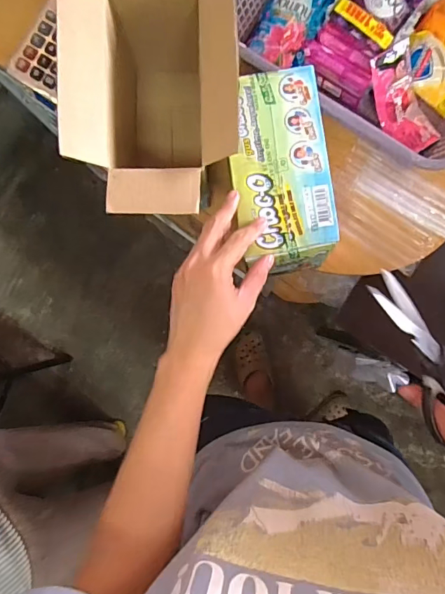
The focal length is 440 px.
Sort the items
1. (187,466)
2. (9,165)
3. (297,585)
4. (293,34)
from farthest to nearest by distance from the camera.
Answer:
1. (9,165)
2. (293,34)
3. (187,466)
4. (297,585)

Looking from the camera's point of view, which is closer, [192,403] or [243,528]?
[243,528]

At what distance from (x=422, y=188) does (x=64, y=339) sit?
113.4 cm

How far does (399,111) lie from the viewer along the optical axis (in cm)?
59.5

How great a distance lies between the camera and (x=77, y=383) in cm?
134.8

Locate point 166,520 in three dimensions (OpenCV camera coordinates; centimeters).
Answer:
(-4.6, 18.4, 35.6)

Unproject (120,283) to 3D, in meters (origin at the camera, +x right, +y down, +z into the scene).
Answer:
(-0.311, -0.038, 1.369)

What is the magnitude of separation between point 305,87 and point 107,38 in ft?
0.723

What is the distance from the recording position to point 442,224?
22.55 inches

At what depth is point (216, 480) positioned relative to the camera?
1.590ft

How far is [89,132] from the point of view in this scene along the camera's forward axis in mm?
469

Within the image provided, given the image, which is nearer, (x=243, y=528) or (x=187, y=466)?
(x=243, y=528)

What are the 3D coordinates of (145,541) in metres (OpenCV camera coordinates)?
(-0.060, 0.193, 0.340)

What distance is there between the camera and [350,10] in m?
0.558

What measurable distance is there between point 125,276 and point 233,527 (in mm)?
1088

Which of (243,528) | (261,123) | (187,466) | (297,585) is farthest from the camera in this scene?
(261,123)

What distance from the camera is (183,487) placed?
0.381 meters

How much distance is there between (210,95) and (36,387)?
3.540 feet

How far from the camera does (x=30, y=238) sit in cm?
139.5

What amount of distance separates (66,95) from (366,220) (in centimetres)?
38.8

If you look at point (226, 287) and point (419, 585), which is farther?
point (226, 287)

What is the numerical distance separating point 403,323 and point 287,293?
863mm

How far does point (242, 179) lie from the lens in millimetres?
468
